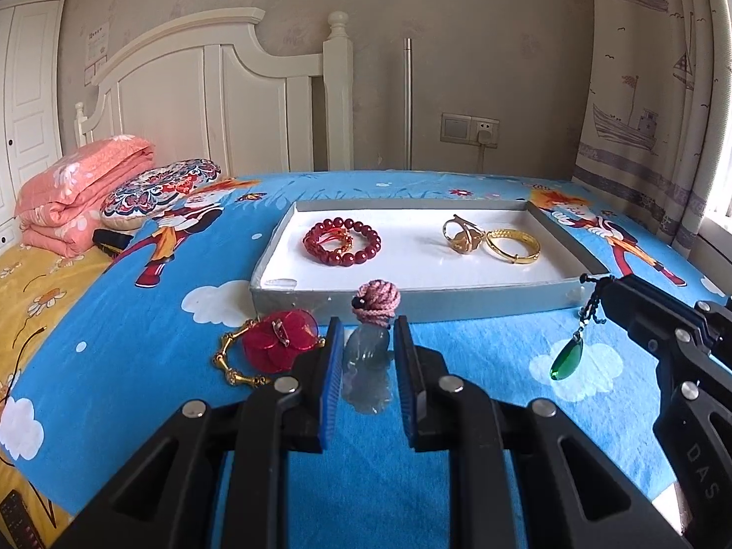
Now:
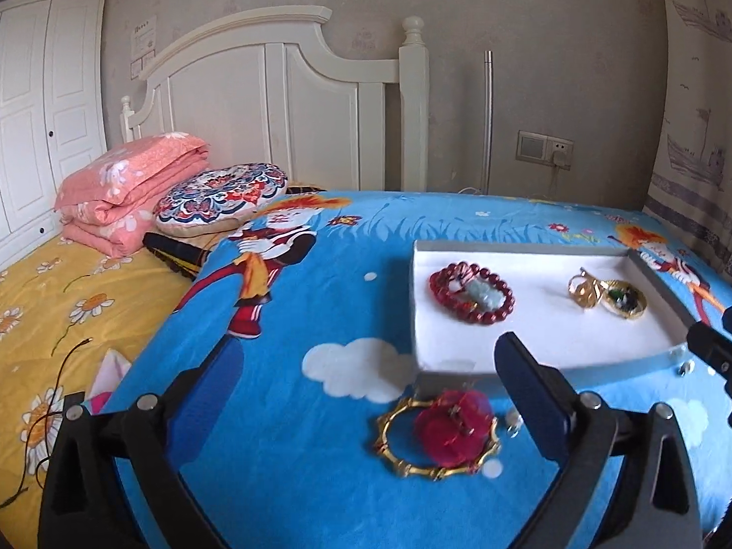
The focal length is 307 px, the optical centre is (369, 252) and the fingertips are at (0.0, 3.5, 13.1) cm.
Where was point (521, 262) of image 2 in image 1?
[402, 217]
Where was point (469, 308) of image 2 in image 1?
[329, 252]
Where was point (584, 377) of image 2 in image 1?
[434, 307]
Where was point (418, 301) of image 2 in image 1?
[287, 249]
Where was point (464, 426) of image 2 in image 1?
[284, 338]
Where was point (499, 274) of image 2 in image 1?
[372, 226]
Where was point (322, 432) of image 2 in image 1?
[181, 349]
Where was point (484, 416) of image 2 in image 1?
[308, 333]
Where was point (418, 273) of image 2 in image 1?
[295, 229]
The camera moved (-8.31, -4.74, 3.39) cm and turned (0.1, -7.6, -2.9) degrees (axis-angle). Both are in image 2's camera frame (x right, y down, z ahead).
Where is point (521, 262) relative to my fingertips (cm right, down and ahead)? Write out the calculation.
Match in image 1: (402, 217)
Lens distortion: too large to triangulate
Estimated depth ≈ 30.3 cm
Right of the camera ≈ 16.5 cm
Down from the camera ≈ 1.1 cm
Offset = (right, down, depth) - fingertips = (16.5, 1.1, 30.3) - (0.0, 3.5, 13.1) = (16.5, -2.4, 17.2) cm
Between the fingers? no
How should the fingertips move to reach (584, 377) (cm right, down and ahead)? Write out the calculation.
Match in image 1: (434, 307)
Lens distortion: too large to triangulate
Estimated depth ≈ 16.2 cm
Right of the camera ≈ 15.1 cm
Down from the camera ≈ 8.8 cm
Offset = (right, down, depth) - fingertips = (15.1, 8.8, 16.2) - (0.0, 3.5, 13.1) = (15.1, 5.3, 3.1) cm
Between the fingers? no
